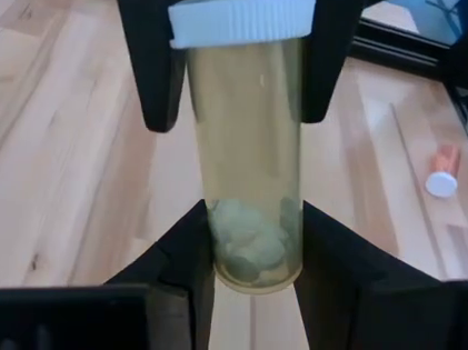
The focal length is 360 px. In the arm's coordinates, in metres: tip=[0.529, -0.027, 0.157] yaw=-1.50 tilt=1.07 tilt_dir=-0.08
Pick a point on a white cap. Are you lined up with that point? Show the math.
White cap: pixel (245, 16)
Going straight down, the gripper lands at: (248, 216)
Error right in the picture ≈ -0.022 m
Error up in the picture ≈ -0.001 m
Picture right, in the arm's axes = (cos(yaw), sin(yaw)) = (cos(-1.50), sin(-1.50)) = (0.071, -0.997)
Picture up, in the arm's axes = (-sin(yaw), cos(yaw)) = (0.997, 0.071)
Move = error right * picture right + error up * picture up = -0.022 * (0.071, -0.997) + (-0.001) * (0.997, 0.071) = (-0.003, 0.022) m
Target = tip + move = (0.529, -0.027) + (-0.003, 0.022) = (0.526, -0.005) m
Length of the move = sqrt((-0.003)^2 + 0.022^2) = 0.022 m
Lined up (within 0.02 m)? 0.022 >= 0.02, so no
